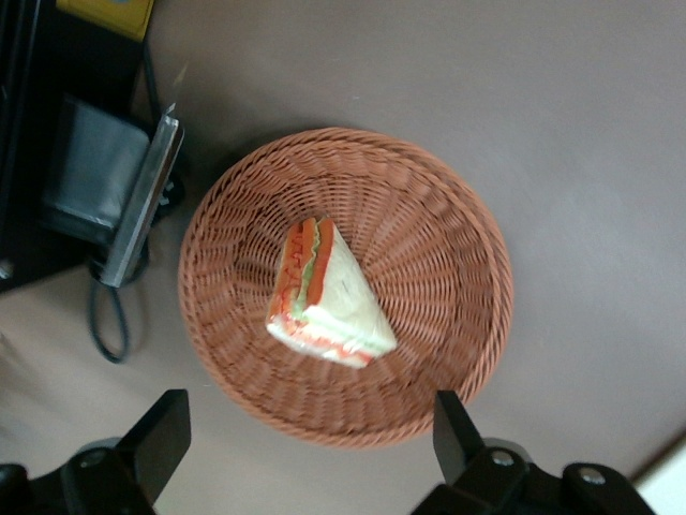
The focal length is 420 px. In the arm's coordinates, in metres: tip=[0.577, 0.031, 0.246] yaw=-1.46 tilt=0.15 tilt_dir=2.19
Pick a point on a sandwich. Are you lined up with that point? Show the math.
Sandwich: at (325, 313)
Spot straight below the gripper: (359, 270)
Offset right in the image ~ -0.018 m
Offset up in the image ~ -0.013 m
Image right, in the arm's axes = (cos(yaw), sin(yaw)) = (cos(-1.46), sin(-1.46)) = (0.111, -0.994)
Image up, in the arm's axes = (-sin(yaw), cos(yaw)) = (0.994, 0.111)
Move = offset right * image right + offset up * image up = -0.018 * (0.111, -0.994) + (-0.013) * (0.994, 0.111) = (-0.015, 0.016) m
Goal = tip + move = (0.577, 0.031) + (-0.015, 0.016) = (0.562, 0.047) m
Distance to move = sqrt((-0.015)**2 + 0.016**2) = 0.022 m
Lined up (within 0.02 m)? 0.022 >= 0.02, so no
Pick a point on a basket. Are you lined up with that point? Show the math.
Basket: at (422, 236)
Spot straight below the gripper: (359, 270)
Offset right in the image ~ 0.054 m
Offset up in the image ~ 0.022 m
Image right, in the arm's axes = (cos(yaw), sin(yaw)) = (cos(-1.46), sin(-1.46)) = (0.111, -0.994)
Image up, in the arm's axes = (-sin(yaw), cos(yaw)) = (0.994, 0.111)
Move = offset right * image right + offset up * image up = 0.054 * (0.111, -0.994) + 0.022 * (0.994, 0.111) = (0.028, -0.051) m
Goal = tip + move = (0.577, 0.031) + (0.028, -0.051) = (0.605, -0.020) m
Distance to move = sqrt(0.028**2 + (-0.051)**2) = 0.058 m
Lined up (within 0.02 m)? 0.058 >= 0.02, so no
